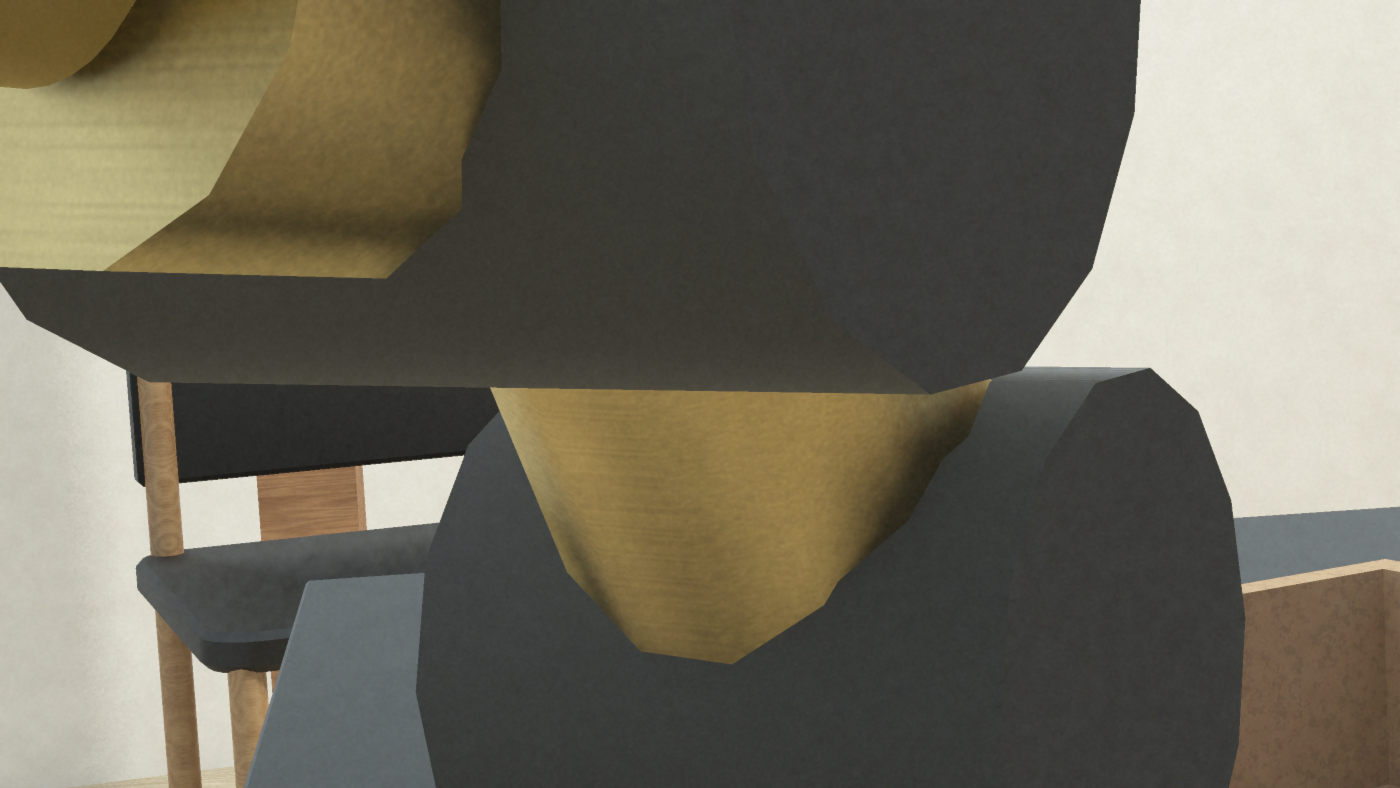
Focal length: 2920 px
The distance of the surface at x=988, y=9 from the surface at x=1209, y=688 is about 22.5 centimeters.
In camera coordinates, the surface at x=1133, y=104 has a depth of 36.0 centimeters.
The camera depth at the surface at x=1257, y=780 is 93.3 centimeters.
Relative to the camera, the surface at x=988, y=9 sits at a depth of 32.5 centimeters.
The Euclidean distance from the surface at x=1133, y=104 to the surface at x=1257, y=780 measures 60.7 centimeters.
The vector from the surface at x=369, y=81 to the surface at x=795, y=757 has a length of 21.1 centimeters.
Measured from the camera, the surface at x=795, y=757 is 46.8 centimeters away.
Of the surface at x=1322, y=331 and the surface at x=1209, y=688, nearest the camera position is the surface at x=1209, y=688.
